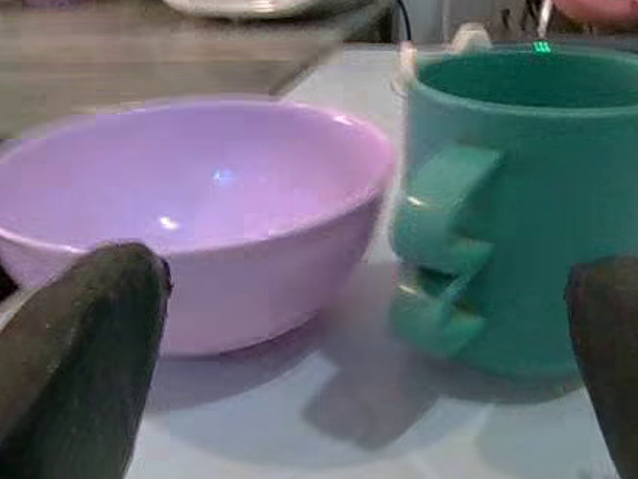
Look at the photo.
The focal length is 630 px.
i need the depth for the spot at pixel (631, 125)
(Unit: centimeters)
14.7
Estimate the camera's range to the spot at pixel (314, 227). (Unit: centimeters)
16.7
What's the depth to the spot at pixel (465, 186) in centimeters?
14.9
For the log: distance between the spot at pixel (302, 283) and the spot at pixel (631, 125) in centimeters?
9.3
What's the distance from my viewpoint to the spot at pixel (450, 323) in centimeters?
16.8
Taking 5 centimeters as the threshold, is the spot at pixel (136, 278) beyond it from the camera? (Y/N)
Y
